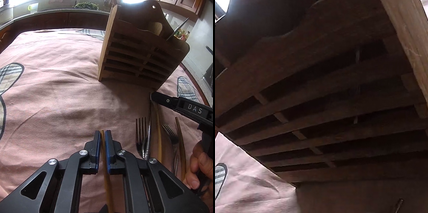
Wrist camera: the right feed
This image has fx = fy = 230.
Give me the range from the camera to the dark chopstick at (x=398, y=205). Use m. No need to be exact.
0.12
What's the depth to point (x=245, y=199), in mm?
228
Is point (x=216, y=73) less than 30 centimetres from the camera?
Yes
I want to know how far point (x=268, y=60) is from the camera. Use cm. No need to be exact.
9
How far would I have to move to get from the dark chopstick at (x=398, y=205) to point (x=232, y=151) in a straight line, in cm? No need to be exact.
30
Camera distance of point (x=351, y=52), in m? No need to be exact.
0.08
